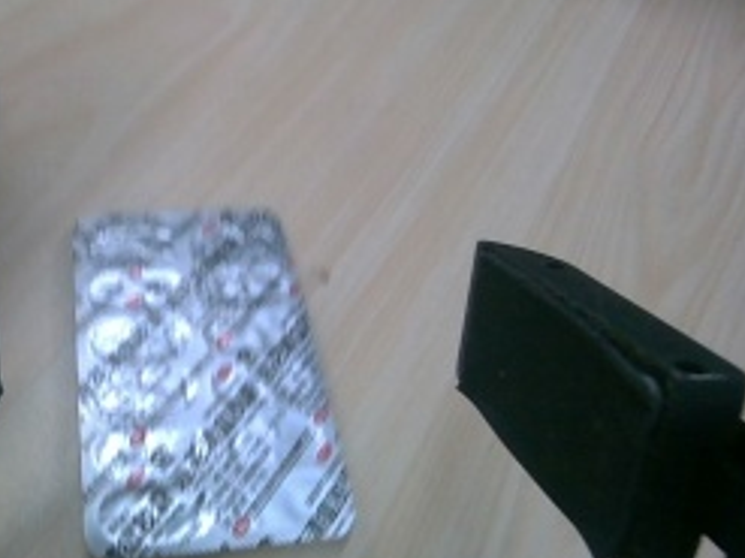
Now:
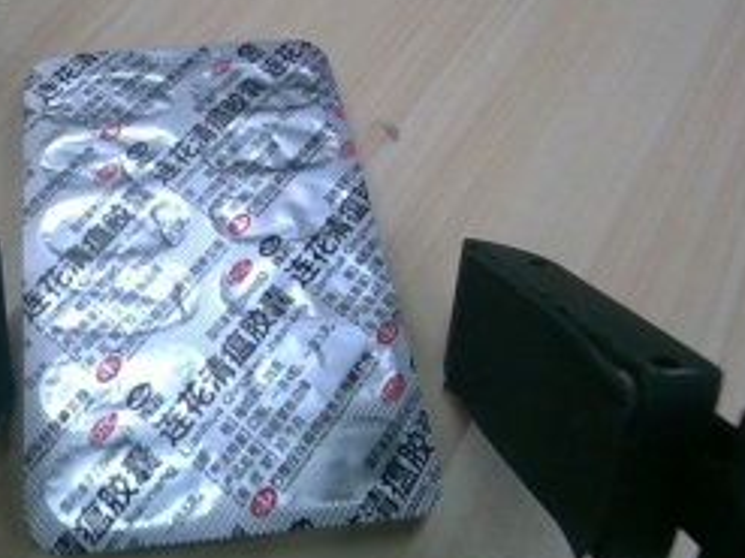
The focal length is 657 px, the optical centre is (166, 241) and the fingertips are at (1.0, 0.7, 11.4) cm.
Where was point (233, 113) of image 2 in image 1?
[218, 262]
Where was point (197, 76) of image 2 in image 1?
[193, 234]
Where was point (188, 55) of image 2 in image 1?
[186, 217]
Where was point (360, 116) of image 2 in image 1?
[303, 265]
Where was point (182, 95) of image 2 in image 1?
[183, 248]
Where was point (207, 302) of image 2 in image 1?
[202, 394]
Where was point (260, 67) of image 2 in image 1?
[236, 227]
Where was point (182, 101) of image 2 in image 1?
[183, 252]
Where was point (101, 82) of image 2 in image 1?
[127, 240]
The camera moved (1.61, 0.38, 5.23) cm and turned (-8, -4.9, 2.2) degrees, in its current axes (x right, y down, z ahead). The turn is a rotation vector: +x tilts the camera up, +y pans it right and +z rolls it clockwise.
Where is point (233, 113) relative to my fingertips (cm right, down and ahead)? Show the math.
Match in image 1: (218, 262)
Lens distortion: small
Without the rotation = (218, 262) rotated by (8, 4.9, -2.2) degrees = (275, 167)
Parallax in y = 167 - 113 = 54 px
Pixels from centre = 167 - 241 = -74 px
Depth = (focal length × move down - pixels from centre × move ahead) / parallax = (657 × 0.38 - (-74) × 5.23) / 54 = (249.66 - (-387.02)) / 54 = 636.68 / 54 = 11.8 cm
Right of the camera = (x - centre x) × depth / focal length = (233 - 166) × 11.8 / 657 = 1.2 cm
Down from the camera = (y - centre y) × depth / focal length = (113 - 241) × 11.8 / 657 = -2.3 cm
Offset = (right, down, depth) - fingertips = (1.2, -2.3, 11.8) - (1.0, 0.7, 11.4) = (0.2, -3.0, 0.4) cm
Between the fingers? no
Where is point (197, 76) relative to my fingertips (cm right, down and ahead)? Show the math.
Match in image 1: (193, 234)
Lens distortion: small
Without the rotation = (193, 234) rotated by (8, 4.9, -2.2) degrees = (248, 139)
Parallax in y = 139 - 76 = 63 px
Pixels from centre = 139 - 241 = -102 px
Depth = (focal length × move down - pixels from centre × move ahead) / parallax = (657 × 0.38 - (-102) × 5.23) / 63 = (249.66 - (-533.46)) / 63 = 783.12 / 63 = 12.4 cm
Right of the camera = (x - centre x) × depth / focal length = (197 - 166) × 12.4 / 657 = 0.6 cm
Down from the camera = (y - centre y) × depth / focal length = (76 - 241) × 12.4 / 657 = -3.1 cm
Offset = (right, down, depth) - fingertips = (0.6, -3.1, 12.4) - (1.0, 0.7, 11.4) = (-0.4, -3.8, 1.0) cm
Between the fingers? no
